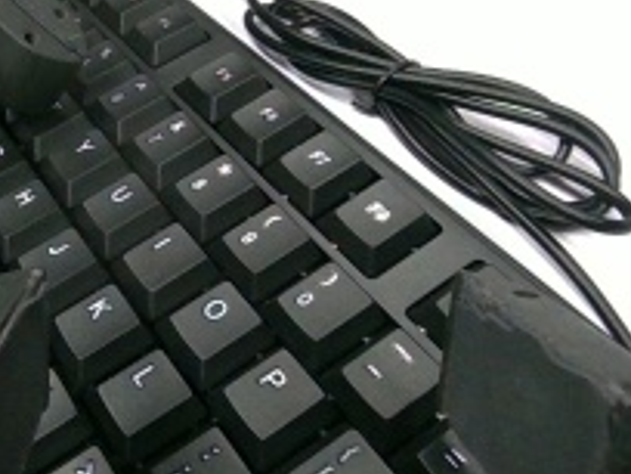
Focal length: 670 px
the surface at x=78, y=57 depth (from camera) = 0.15 meters
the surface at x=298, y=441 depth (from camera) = 0.12 meters
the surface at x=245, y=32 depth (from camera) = 0.22 meters
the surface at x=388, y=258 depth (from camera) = 0.14 meters
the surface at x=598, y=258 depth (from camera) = 0.16 meters
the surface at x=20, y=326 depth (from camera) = 0.07 meters
